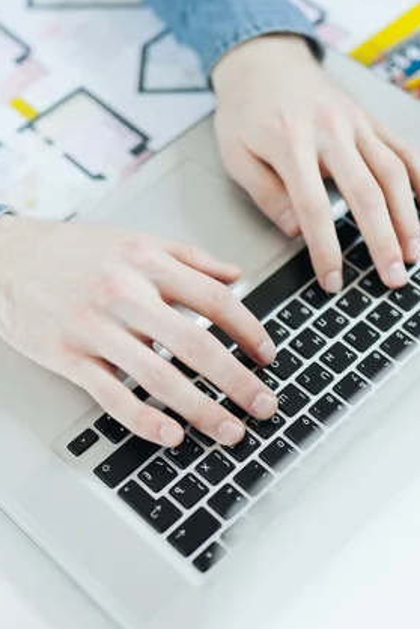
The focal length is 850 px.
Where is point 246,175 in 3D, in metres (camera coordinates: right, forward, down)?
(0.03, 0.68, -0.11)

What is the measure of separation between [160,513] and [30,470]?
0.09 meters

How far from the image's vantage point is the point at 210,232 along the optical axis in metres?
0.67

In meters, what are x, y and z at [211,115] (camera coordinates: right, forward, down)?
(0.00, 0.74, -0.17)

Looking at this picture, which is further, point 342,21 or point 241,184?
point 342,21

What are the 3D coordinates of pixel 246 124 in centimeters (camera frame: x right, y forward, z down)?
(3, 69, -16)

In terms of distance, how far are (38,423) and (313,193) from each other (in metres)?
0.27

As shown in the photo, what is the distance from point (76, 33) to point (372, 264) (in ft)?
1.25

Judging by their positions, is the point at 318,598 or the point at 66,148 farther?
the point at 66,148

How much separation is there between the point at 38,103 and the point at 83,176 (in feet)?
0.32

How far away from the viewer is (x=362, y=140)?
0.67 meters

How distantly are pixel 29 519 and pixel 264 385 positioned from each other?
0.17m

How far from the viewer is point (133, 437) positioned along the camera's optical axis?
56 cm

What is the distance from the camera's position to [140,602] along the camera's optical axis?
50 centimetres

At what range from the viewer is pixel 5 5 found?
825 mm

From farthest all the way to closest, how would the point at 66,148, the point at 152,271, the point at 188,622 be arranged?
the point at 66,148
the point at 152,271
the point at 188,622

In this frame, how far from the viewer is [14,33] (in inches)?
31.8

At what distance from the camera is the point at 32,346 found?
0.59 m

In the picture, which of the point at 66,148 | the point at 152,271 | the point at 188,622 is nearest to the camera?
the point at 188,622

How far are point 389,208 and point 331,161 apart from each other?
58 millimetres

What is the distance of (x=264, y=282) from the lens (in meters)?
0.63

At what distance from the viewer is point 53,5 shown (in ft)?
2.71
